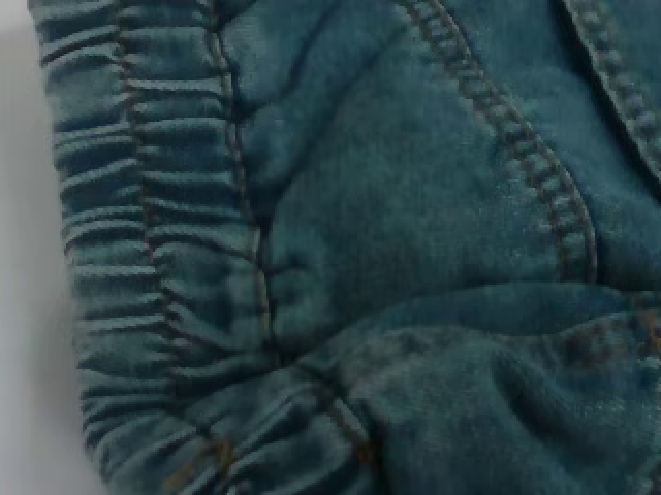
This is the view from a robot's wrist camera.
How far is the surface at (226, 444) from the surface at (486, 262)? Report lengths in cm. 6.9
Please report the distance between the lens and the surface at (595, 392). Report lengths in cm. 25.4
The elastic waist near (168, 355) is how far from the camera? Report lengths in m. 0.269
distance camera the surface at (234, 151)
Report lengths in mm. 290
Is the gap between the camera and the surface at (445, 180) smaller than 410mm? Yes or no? Yes
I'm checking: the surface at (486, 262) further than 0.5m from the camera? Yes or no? No
